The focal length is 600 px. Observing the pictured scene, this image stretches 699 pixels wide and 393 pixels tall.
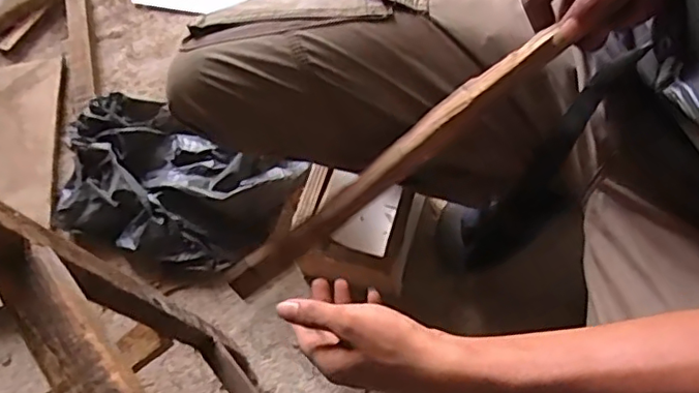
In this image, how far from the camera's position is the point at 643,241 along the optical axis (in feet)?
1.489

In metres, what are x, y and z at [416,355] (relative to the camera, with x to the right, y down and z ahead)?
(0.044, 0.105, 0.394)

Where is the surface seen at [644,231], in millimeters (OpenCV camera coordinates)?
(232, 27, 454)

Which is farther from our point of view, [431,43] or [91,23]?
[91,23]

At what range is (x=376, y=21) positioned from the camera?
1.655 feet

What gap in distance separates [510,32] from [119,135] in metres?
0.519

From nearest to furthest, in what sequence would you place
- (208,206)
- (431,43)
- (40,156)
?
(431,43) → (208,206) → (40,156)

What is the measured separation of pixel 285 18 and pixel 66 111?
0.508 m

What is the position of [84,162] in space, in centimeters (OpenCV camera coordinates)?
(-32.7, -4.2, 77.0)

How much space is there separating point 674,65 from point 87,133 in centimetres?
67.6

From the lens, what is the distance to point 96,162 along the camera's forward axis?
76.7 cm

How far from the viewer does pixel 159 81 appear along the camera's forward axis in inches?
35.41

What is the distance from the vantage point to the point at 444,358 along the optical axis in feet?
1.277

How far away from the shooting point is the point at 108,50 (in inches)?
36.48

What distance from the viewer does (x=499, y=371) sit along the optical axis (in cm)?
37.4

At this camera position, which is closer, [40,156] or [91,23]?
[40,156]

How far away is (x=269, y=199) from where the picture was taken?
0.738 meters

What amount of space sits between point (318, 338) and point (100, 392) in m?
0.190

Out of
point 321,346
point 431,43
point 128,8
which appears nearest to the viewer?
point 321,346

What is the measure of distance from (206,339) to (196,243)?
0.184 meters

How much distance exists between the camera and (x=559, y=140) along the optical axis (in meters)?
0.496

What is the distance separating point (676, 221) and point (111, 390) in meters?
0.399

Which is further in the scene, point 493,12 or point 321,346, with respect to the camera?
point 493,12
